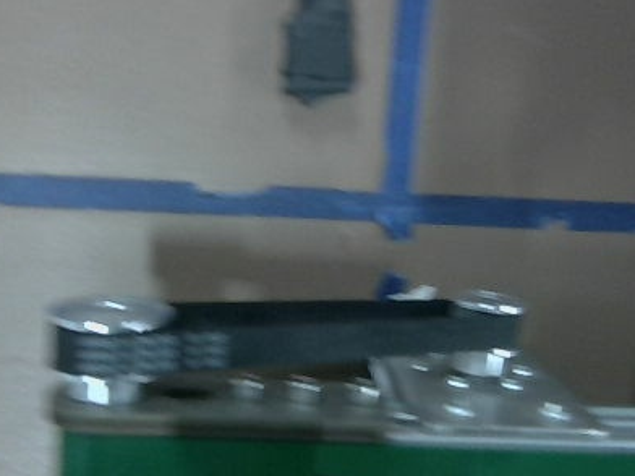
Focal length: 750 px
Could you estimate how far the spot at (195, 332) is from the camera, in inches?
6.9 in.
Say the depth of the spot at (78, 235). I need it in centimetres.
23.3 cm.
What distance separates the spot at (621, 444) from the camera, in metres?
0.181 m.
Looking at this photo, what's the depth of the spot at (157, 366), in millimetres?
171 mm.
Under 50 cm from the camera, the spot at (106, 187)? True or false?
True.
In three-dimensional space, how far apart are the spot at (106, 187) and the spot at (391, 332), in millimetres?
100 mm.
